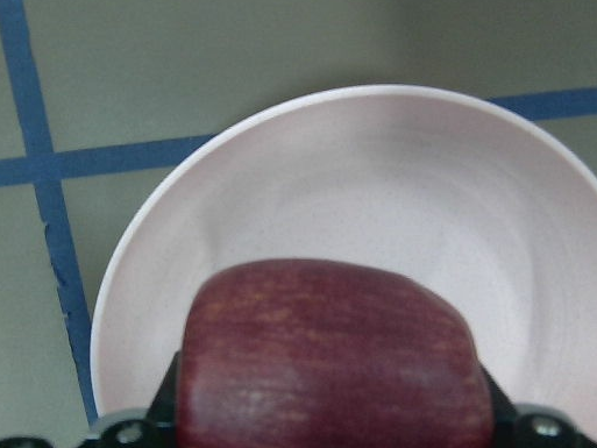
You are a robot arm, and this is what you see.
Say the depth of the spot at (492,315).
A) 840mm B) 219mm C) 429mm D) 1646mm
B) 219mm
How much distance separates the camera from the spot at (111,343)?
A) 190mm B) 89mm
A) 190mm
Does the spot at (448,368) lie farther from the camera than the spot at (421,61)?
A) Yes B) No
B) No
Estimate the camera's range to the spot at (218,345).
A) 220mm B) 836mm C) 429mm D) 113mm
D) 113mm
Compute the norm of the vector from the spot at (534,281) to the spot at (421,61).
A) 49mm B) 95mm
B) 95mm
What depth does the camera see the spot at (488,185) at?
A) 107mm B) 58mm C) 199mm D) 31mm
C) 199mm
